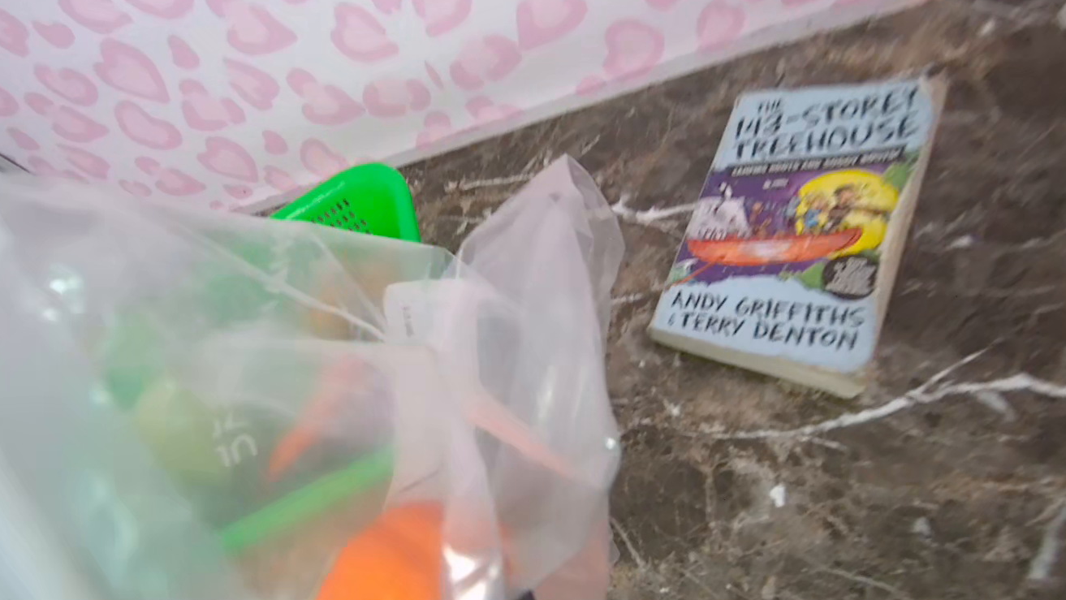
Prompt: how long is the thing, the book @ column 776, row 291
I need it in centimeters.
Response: My estimate is 20.3 centimetres.

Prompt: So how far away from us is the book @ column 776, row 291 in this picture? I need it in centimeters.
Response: It's roughly 34.6 centimetres from the lens.

